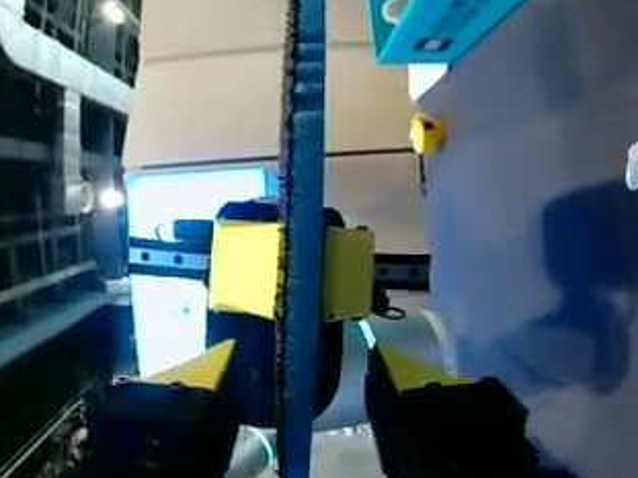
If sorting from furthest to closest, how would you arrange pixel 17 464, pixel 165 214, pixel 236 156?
pixel 17 464, pixel 236 156, pixel 165 214

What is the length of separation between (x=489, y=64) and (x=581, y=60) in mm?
225

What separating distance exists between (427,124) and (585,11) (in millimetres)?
482

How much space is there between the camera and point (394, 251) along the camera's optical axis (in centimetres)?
216.2

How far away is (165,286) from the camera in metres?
1.85

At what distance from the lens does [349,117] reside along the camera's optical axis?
2.05 m

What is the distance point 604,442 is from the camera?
345 mm

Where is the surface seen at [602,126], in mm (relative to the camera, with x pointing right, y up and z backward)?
(275, 100, -342)

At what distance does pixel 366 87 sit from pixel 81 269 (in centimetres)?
615.1

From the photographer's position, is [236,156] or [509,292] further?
[236,156]

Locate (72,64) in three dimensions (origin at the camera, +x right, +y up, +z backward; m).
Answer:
(-3.767, 2.563, -5.417)

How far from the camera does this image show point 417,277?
0.20 meters

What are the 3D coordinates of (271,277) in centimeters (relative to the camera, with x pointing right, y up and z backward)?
(-1.2, -1.0, -11.1)

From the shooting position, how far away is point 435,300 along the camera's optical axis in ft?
3.12

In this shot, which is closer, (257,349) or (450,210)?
(257,349)

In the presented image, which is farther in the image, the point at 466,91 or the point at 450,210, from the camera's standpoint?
the point at 450,210

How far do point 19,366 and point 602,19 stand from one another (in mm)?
6534

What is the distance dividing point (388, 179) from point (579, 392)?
171.6cm

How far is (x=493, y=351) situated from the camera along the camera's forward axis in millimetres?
645

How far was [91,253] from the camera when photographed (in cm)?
643.1

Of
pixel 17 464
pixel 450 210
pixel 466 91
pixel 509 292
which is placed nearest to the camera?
pixel 509 292

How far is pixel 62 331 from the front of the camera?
5.54 metres

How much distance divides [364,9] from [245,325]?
2275mm
